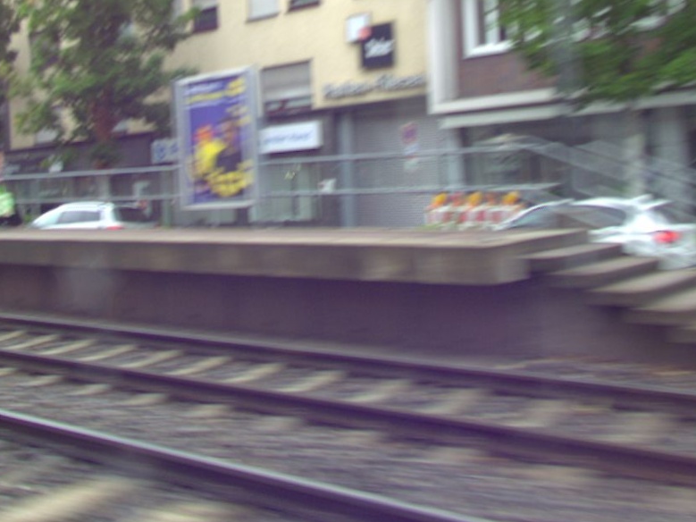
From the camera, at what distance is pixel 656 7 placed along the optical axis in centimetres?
1529

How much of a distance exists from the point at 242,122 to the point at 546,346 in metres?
5.56

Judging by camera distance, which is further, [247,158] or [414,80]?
[414,80]

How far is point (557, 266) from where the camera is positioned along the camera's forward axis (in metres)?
8.25

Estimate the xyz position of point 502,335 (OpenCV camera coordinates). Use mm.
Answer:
(1413, 664, 8595)

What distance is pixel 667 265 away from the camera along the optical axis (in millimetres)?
8829

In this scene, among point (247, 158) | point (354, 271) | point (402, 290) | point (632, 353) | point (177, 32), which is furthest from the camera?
point (177, 32)

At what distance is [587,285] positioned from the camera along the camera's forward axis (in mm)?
8142

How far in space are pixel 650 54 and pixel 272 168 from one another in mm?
7406

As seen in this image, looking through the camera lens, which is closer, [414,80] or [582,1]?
[582,1]

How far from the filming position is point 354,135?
2414cm

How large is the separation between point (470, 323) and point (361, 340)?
3.82 feet

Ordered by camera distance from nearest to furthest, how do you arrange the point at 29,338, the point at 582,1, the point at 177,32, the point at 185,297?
the point at 29,338
the point at 185,297
the point at 582,1
the point at 177,32

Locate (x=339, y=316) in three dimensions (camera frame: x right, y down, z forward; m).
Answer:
(-0.11, 0.57, 9.60)

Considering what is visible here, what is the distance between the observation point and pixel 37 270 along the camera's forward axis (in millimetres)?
12485

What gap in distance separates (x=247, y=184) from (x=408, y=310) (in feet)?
12.6

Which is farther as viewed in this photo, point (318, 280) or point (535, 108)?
point (535, 108)

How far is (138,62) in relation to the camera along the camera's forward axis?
22.6 m

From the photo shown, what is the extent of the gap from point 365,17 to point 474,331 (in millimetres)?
15652

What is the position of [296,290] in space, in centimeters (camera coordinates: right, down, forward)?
(-59, 31, 991)

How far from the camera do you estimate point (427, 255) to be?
8146 millimetres

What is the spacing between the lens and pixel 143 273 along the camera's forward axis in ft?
36.9

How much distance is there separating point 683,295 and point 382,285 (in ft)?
9.32
